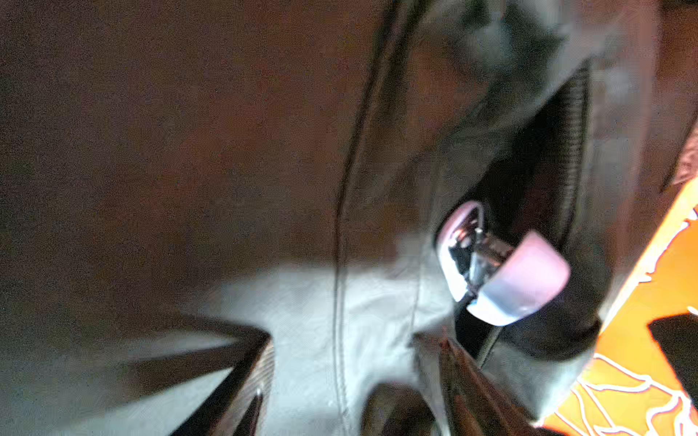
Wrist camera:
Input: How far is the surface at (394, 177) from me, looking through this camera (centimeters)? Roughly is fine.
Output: It's about 9 cm away.
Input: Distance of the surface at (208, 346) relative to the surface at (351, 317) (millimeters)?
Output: Roughly 54 mm.
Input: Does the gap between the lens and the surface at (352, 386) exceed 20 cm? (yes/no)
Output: no
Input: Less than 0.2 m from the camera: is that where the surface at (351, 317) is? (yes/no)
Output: yes
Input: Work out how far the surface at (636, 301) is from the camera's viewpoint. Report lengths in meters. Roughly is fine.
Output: Close to 0.49 m.
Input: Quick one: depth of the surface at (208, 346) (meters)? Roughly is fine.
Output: 0.08 m or so.
